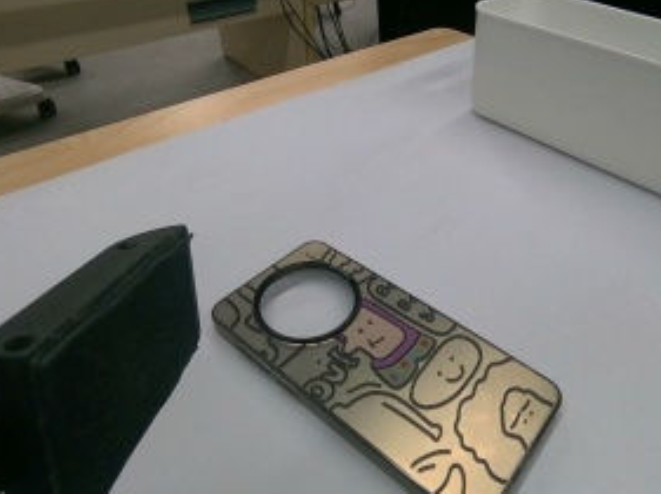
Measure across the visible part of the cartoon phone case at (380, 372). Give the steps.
Real span: about 16.0 cm
Endpoints: (244, 287), (523, 461)
Span in pixels = sqrt((523 - 244)^2 + (461 - 287)^2) = 329 px
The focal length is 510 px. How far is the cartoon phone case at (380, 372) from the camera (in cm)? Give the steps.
Distance = focal length * real span / span in pixels = 510 * 16.0 / 329 = 24.8 cm
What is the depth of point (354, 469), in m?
0.21
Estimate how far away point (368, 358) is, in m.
0.24
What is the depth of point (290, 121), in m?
0.44
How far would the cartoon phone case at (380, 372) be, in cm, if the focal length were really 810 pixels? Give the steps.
Distance = focal length * real span / span in pixels = 810 * 16.0 / 329 = 39.4 cm
